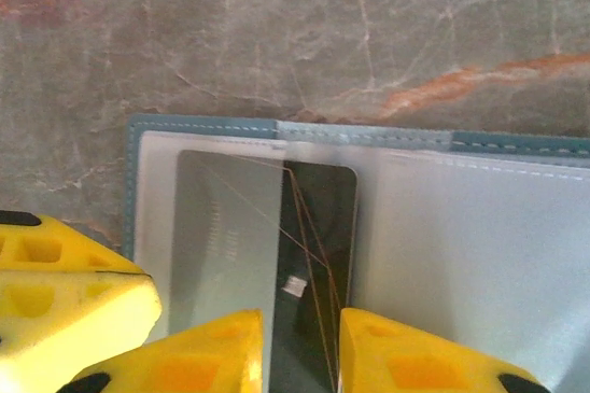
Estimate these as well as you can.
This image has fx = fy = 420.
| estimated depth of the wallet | 83 millimeters |
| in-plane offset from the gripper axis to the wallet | 37 millimeters right; 24 millimeters up |
